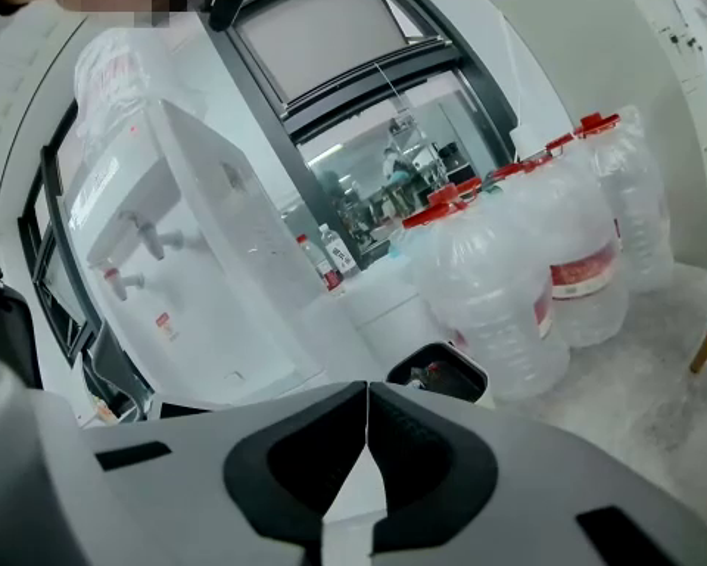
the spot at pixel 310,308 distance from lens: 14.6 inches
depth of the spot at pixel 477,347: 16.5 inches
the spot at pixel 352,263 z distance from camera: 30.0 inches
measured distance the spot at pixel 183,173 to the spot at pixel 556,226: 25.3 inches
